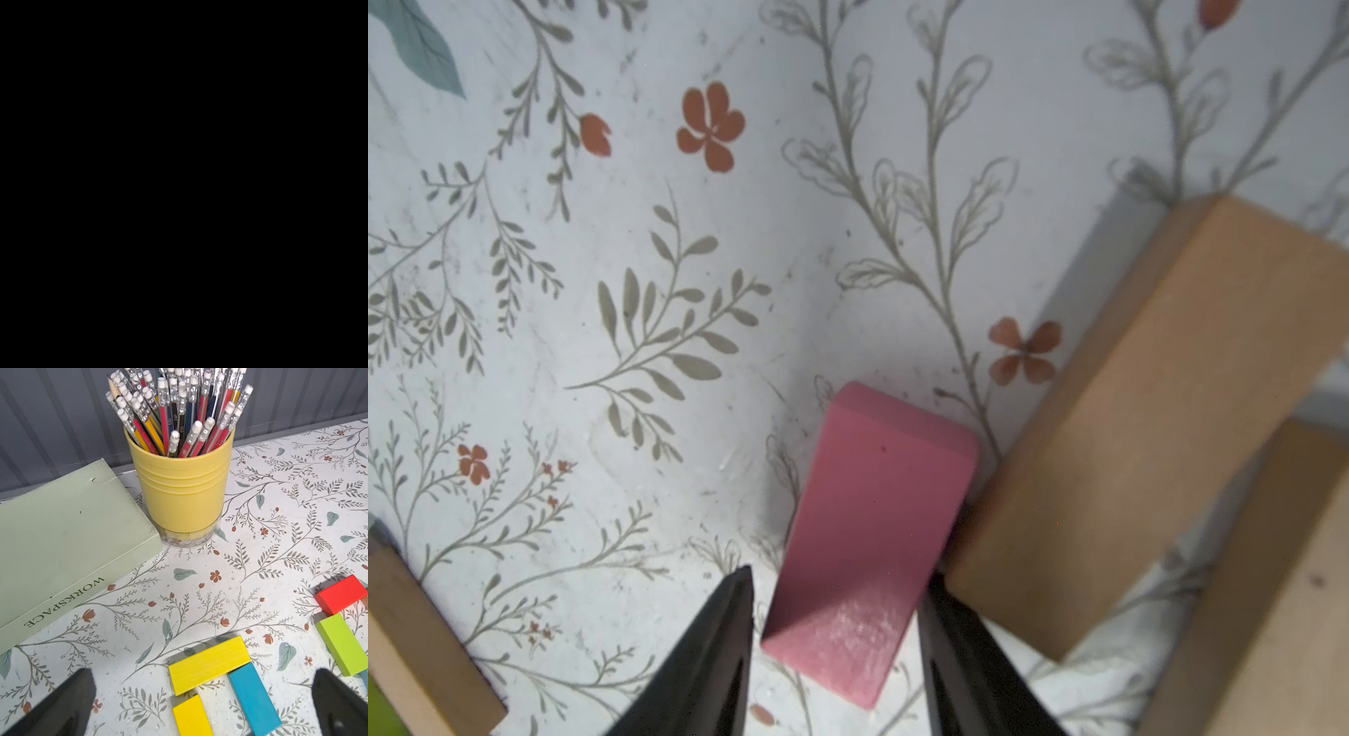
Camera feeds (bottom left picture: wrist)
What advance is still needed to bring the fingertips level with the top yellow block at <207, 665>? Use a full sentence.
In the gripper's forward direction, the gap from the tips to the top yellow block at <207, 665> measures 11.2cm.
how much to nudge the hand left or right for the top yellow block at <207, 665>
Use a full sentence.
Seen from the wrist camera, the top yellow block at <207, 665> is offset from the fingertips by 0.7cm to the right.
